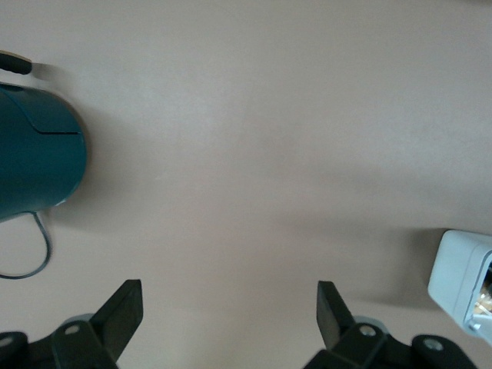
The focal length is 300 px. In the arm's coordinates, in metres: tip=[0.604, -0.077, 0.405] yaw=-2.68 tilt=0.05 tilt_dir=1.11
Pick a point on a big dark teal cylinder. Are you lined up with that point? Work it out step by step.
Big dark teal cylinder: at (43, 153)
Spot straight below the gripper: (252, 194)
Offset right in the picture: about -0.315 m
Offset up in the picture: about 0.087 m
Picture right, in the arm's axes = (cos(yaw), sin(yaw)) = (cos(-2.68), sin(-2.68)) = (-0.895, -0.445)
Picture up, in the arm's axes = (-sin(yaw), cos(yaw)) = (0.445, -0.895)
Move = offset right * picture right + offset up * picture up = -0.315 * (-0.895, -0.445) + 0.087 * (0.445, -0.895) = (0.321, 0.062) m
New position = tip + move = (0.604, -0.077) + (0.321, 0.062) = (0.925, -0.015) m
Length of the move = sqrt(0.321^2 + 0.062^2) = 0.327 m
Lined up (within 0.02 m)? 0.327 >= 0.02, so no
